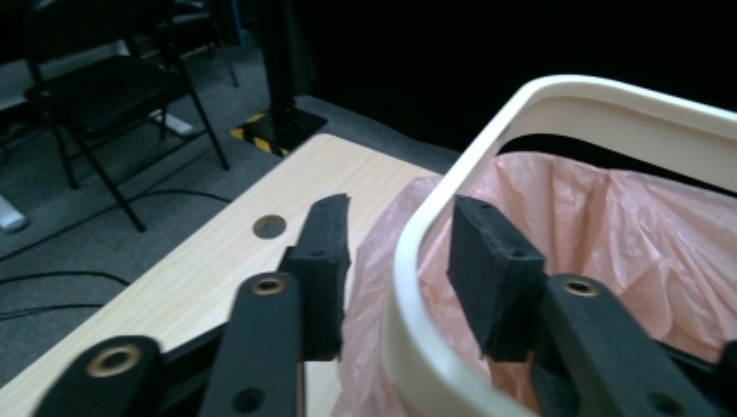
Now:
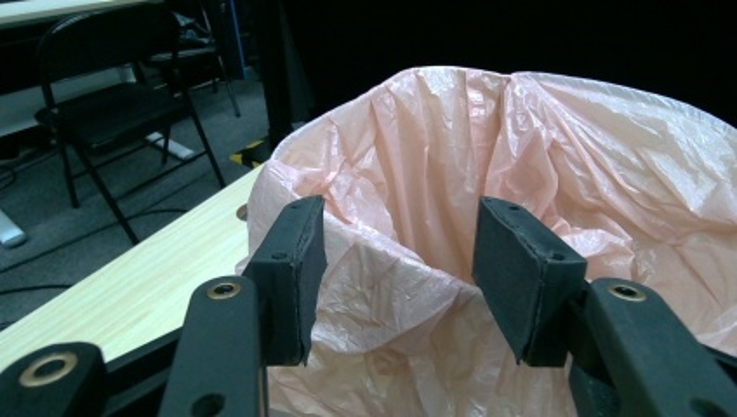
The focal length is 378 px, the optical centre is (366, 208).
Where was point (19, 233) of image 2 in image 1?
[20, 217]
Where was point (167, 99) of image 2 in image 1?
[164, 76]
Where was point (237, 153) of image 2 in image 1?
[237, 128]
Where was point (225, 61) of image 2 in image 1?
[220, 27]
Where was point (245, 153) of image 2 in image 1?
[246, 128]
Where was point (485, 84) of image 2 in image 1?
[576, 177]
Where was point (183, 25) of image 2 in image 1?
out of view
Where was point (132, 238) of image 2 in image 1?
[136, 222]
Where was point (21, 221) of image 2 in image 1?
[20, 204]
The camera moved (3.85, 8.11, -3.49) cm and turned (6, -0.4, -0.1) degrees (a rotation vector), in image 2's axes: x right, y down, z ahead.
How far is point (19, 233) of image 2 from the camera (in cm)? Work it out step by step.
Same point in image 1: (20, 217)
Lens distortion: small
Corrected for the turn = (20, 217) rotated by (-6, 0.4, 0.1) degrees = (22, 256)
Parallax in y = 256 - 233 = 23 px
Pixels from centre = 256 - 208 = 48 px
Depth = (focal length · move down - pixels from centre · move ahead) / parallax = (378 · 8.11 - 48 · (-3.49)) / 23 = (3065.58 - (-167.52)) / 23 = 3233.1 / 23 = 140.6 cm
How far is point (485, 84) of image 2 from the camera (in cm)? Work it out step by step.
Same point in image 1: (576, 177)
Lens distortion: small
Corrected for the turn = (576, 177) rotated by (-6, 0.4, 0.1) degrees = (579, 217)
Parallax in y = 217 - 84 = 133 px
Pixels from centre = 217 - 208 = 9 px
Depth = (focal length · move down - pixels from centre · move ahead) / parallax = (378 · 8.11 - 9 · (-3.49)) / 133 = (3065.58 - (-31.41)) / 133 = 3096.99 / 133 = 23.3 cm
